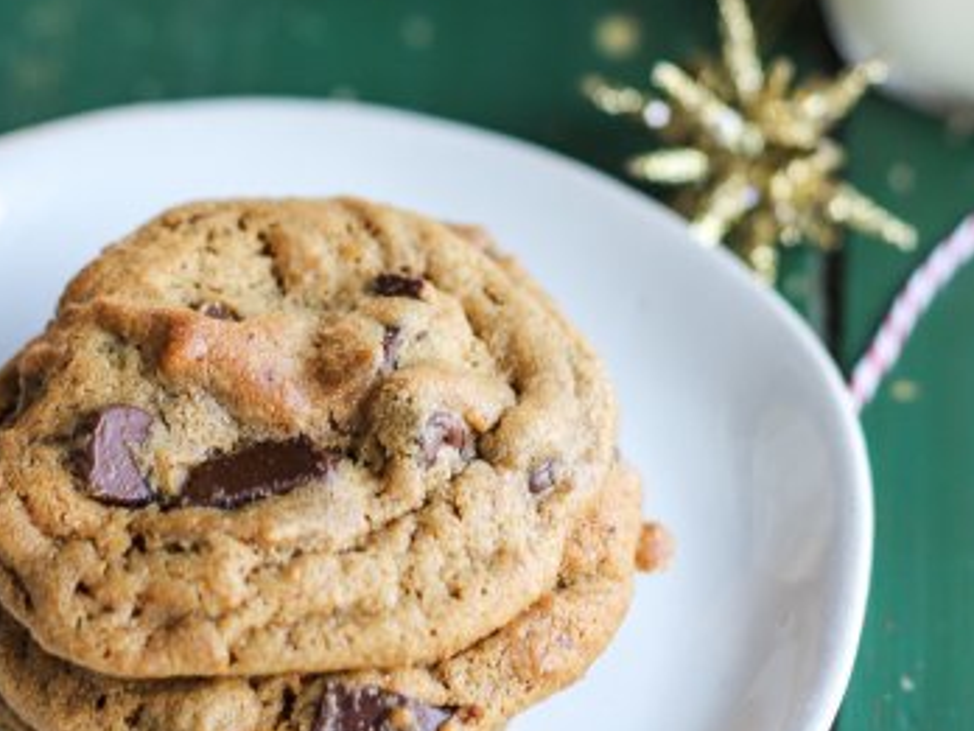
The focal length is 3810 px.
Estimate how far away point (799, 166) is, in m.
0.561
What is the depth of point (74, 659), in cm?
45.2
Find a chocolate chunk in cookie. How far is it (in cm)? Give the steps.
Pixel: (256, 471)
Endpoints: (180, 491), (331, 455)
Size in pixels = sqrt((331 - 180)^2 + (491 - 455)^2) = 155 px
True size ≈ 1.9 cm
Depth = focal length * true size / size in pixels = 3810 * 1.9 / 155 = 46.7 cm
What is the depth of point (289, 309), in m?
0.488
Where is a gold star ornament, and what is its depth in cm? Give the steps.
Pixel: (754, 147)
Endpoints: (653, 71), (911, 247)
Size in pixels = sqrt((911 - 653)^2 + (247 - 71)^2) = 312 px
True size ≈ 4.6 cm
Depth = focal length * true size / size in pixels = 3810 * 4.6 / 312 = 56.2 cm
